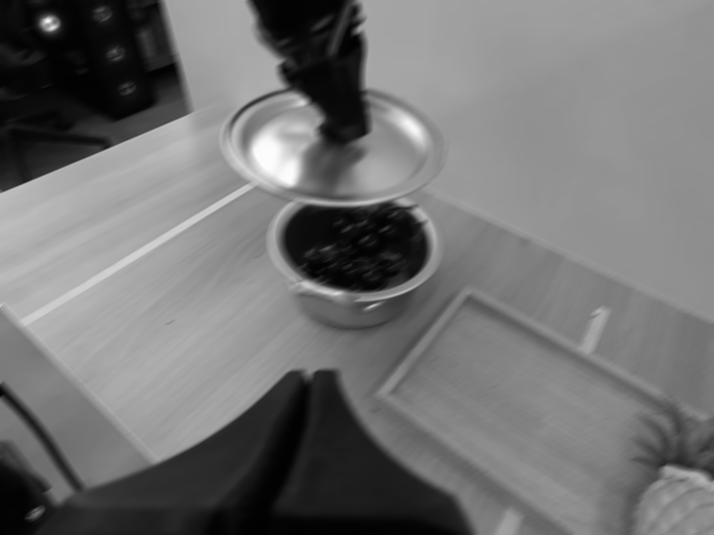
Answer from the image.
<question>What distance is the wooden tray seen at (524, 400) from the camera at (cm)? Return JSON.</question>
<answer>{"value_cm": 37.5}</answer>
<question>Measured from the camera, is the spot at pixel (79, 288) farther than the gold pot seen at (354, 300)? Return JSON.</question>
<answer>{"value": true}</answer>
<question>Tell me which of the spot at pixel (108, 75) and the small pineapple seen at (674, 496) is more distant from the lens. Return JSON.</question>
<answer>{"value": "spot at pixel (108, 75)"}</answer>
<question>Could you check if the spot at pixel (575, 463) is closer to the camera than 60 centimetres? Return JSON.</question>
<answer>{"value": true}</answer>
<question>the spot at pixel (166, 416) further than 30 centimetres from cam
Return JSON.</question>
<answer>{"value": true}</answer>
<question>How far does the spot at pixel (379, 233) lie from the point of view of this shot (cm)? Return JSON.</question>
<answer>{"value_cm": 44.6}</answer>
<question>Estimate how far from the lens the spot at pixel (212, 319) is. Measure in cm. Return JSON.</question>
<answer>{"value_cm": 42.7}</answer>
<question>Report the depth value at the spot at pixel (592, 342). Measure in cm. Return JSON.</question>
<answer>{"value_cm": 43.3}</answer>
